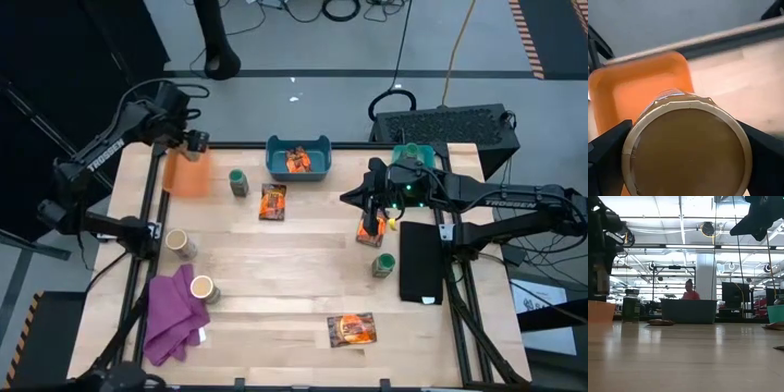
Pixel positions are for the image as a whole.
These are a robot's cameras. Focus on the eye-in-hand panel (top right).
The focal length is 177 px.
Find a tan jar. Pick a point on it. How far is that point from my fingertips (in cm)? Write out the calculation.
Where the fingertips would meet: at (679, 130), depth: about 11.0 cm
Tan jar: at (686, 152), depth: about 7.9 cm
Forward = object depth - fingertip depth = 7.9 - 11.0 = -3.1 cm
Right of the fingertips: about 0.0 cm
Down from the fingertips: about 0.5 cm
Straight-line distance = sqrt(forward^2 + right^2 + down^2) = sqrt((-3.1)^2 + 0.0^2 + 0.5^2) = 3.1 cm
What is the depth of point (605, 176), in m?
0.066
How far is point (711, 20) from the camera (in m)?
1.138
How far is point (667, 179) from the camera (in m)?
0.080
